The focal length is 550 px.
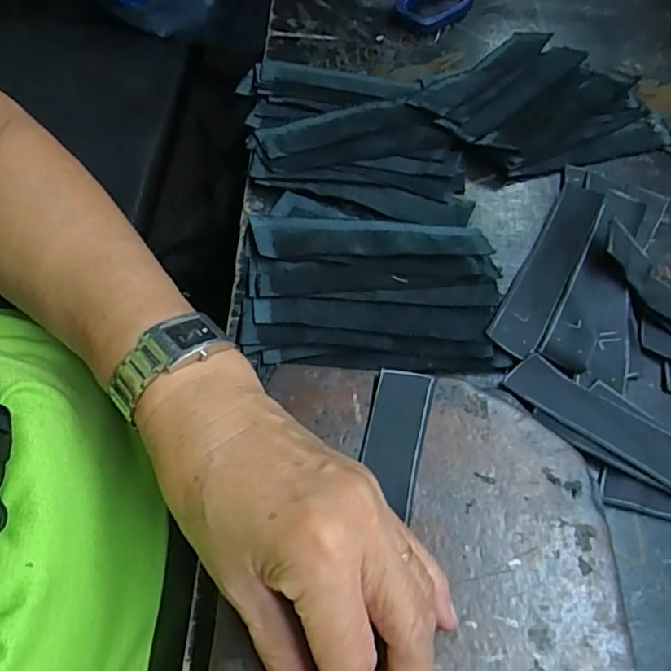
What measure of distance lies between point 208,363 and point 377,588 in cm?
11.1

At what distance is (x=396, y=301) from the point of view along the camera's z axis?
30.4 cm

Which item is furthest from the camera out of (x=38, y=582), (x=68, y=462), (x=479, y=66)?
(x=479, y=66)

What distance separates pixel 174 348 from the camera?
22.5cm

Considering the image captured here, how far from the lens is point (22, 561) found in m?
0.219

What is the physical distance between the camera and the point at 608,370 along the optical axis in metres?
0.295

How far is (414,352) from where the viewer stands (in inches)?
11.71

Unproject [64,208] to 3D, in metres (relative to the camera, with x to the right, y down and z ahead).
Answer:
(-0.131, -0.061, 0.265)

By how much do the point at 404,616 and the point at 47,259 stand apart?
21.6 cm

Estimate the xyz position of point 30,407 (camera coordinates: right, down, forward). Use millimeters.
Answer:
(-145, 34, 261)

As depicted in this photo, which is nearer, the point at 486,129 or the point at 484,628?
the point at 484,628

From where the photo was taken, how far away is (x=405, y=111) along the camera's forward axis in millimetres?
361

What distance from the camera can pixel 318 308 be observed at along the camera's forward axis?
0.302 metres

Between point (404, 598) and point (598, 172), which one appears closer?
point (404, 598)

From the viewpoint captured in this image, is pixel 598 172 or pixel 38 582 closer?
pixel 38 582

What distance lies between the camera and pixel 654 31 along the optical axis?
0.421 m

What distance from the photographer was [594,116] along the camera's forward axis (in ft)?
1.234

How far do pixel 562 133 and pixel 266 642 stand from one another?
34.7 cm

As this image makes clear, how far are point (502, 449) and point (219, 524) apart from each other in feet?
0.465

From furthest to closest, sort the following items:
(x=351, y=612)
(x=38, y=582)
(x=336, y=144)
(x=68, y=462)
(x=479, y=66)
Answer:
(x=479, y=66), (x=336, y=144), (x=68, y=462), (x=38, y=582), (x=351, y=612)

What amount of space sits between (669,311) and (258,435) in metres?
0.246

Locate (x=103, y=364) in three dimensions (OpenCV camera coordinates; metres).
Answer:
(-0.101, 0.013, 0.238)

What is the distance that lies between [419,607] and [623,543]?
13.7cm
